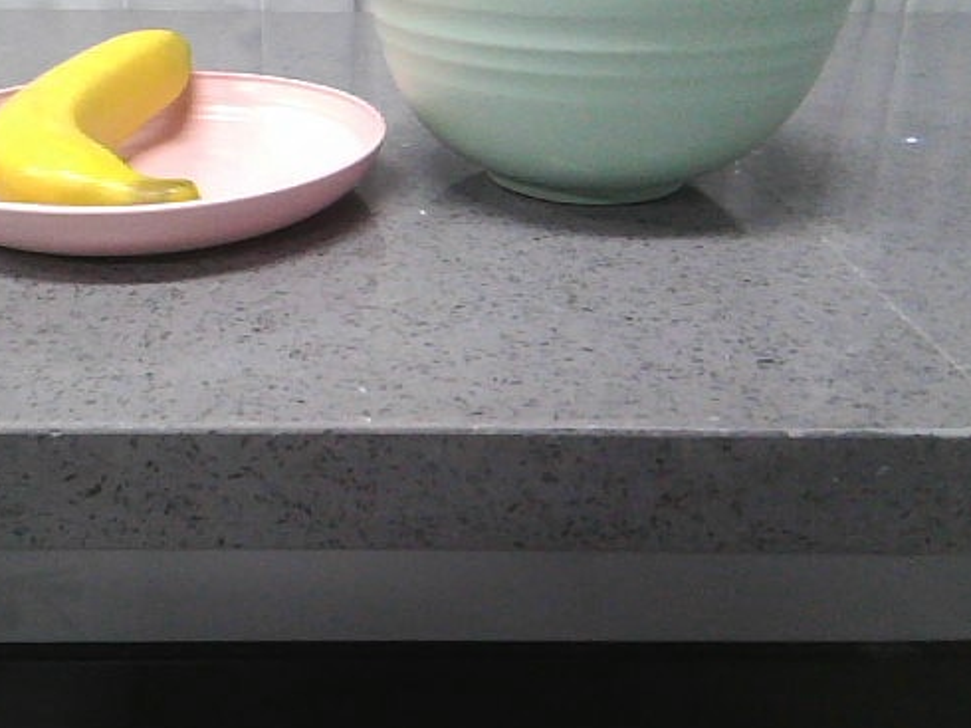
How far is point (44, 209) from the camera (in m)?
0.314
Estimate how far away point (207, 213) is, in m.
0.322
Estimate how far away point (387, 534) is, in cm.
26.4
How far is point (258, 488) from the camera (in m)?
0.259
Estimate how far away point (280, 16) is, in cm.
83.8
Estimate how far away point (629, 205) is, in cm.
39.2
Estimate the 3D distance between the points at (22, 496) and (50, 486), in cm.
0.9
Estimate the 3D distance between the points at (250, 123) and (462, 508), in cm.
27.0
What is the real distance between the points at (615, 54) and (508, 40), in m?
0.036
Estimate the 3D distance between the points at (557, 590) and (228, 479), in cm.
11.0
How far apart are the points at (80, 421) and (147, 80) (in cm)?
22.5
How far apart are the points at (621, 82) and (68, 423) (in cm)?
20.5
